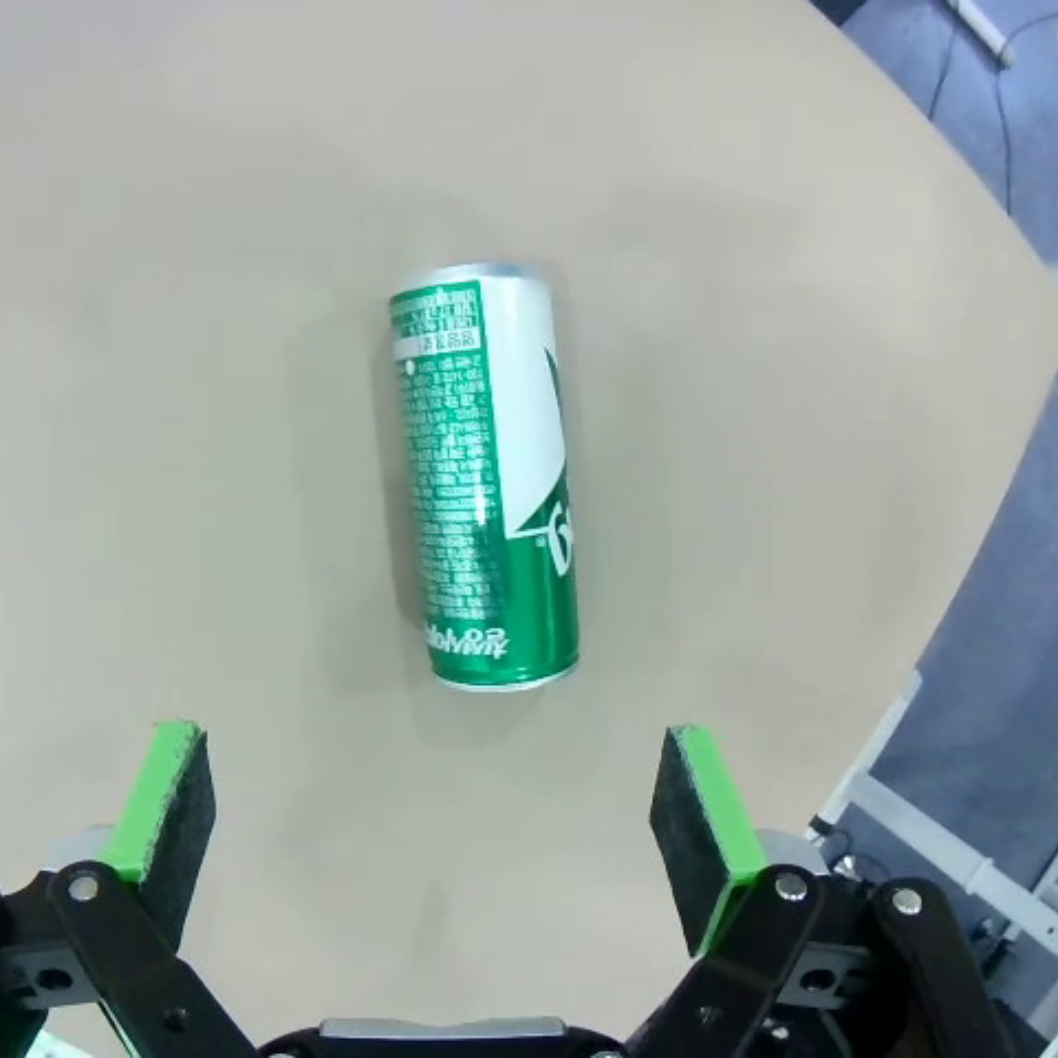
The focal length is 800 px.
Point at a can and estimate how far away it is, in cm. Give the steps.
Location: (472, 325)
Opposite edges: (466, 264), (509, 688)
Size in pixels = sqrt((509 - 466)^2 + (688 - 264)^2) = 426 px
Actual size: about 13.0 cm
Distance = focal length * actual size / size in pixels = 800 * 13.0 / 426 = 24.4 cm
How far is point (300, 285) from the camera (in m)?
0.266
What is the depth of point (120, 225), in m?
0.251
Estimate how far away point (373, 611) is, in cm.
28.8
